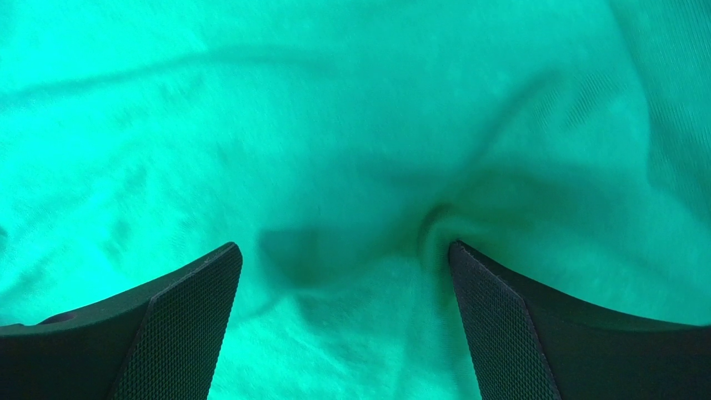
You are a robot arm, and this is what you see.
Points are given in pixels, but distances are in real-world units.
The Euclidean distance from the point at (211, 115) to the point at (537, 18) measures 135 mm.
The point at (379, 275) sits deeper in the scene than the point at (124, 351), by 90 mm.
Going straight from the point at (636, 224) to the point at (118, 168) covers 235 mm.
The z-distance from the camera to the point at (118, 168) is 192 mm.
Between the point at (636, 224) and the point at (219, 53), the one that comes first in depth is the point at (636, 224).
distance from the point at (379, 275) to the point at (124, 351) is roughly 108 mm
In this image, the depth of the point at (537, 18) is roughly 114 mm.
